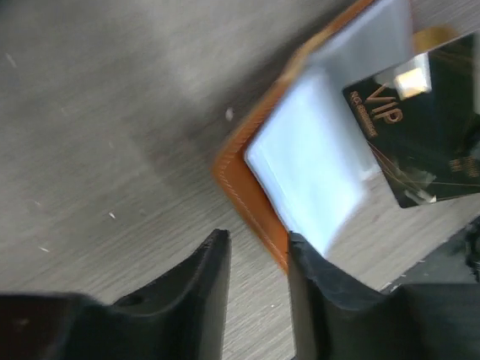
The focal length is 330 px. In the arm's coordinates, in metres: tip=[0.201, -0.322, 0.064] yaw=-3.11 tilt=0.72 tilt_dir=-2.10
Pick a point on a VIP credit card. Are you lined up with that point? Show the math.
VIP credit card: at (417, 110)
Going straight down, the gripper lands at: (222, 206)
Gap right in the image ≈ 0.070 m
Gap up in the image ≈ 0.055 m
Image right, in the arm's axes = (cos(yaw), sin(yaw)) = (cos(-3.11), sin(-3.11)) = (-1.000, -0.032)
Image up, in the arm's axes = (-sin(yaw), cos(yaw)) = (0.032, -1.000)
Move = gap right × image right + gap up × image up = 0.070 × (-1.000, -0.032) + 0.055 × (0.032, -1.000) = (-0.068, -0.057) m
Target = tip + move = (0.201, -0.322) + (-0.068, -0.057) = (0.133, -0.379) m
Distance to move = √((-0.068)² + (-0.057)²) = 0.089 m
Lined up (within 0.02 m)? 0.089 ≥ 0.02, so no
